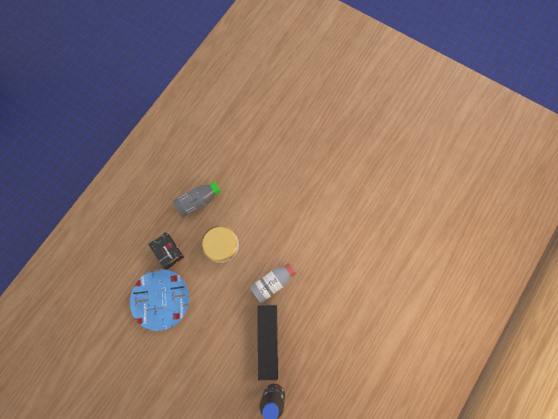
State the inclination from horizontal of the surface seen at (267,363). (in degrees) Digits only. 0
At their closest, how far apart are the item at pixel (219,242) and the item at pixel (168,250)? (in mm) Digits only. 51
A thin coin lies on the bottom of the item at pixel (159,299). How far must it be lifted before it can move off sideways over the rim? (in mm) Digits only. 8
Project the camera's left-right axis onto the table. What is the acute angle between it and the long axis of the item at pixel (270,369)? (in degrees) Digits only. 89
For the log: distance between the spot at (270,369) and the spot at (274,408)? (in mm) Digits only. 123
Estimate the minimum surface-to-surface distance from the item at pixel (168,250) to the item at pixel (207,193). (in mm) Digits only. 52
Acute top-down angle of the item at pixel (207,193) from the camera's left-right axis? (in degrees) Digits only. 30
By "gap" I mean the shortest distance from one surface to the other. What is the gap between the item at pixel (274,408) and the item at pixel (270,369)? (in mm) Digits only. 12
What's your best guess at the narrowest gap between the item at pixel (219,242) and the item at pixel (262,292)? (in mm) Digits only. 81
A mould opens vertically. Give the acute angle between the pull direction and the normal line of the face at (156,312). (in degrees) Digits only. 0
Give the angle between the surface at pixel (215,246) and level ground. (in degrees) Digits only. 0
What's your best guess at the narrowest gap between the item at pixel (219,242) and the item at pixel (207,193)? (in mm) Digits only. 60
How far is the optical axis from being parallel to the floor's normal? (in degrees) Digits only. 14
